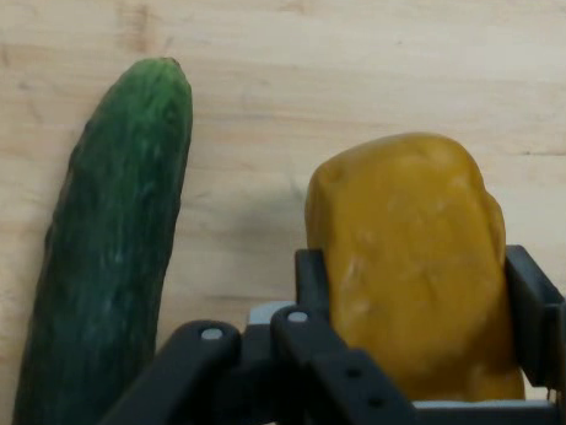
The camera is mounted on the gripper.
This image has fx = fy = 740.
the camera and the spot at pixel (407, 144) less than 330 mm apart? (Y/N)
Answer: Y
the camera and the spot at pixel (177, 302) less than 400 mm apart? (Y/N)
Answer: Y
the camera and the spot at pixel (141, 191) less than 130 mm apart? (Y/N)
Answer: N
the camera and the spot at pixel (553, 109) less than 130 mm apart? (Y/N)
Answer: N
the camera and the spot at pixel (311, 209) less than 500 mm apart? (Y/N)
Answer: Y
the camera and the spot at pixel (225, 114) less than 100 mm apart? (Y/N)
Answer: N
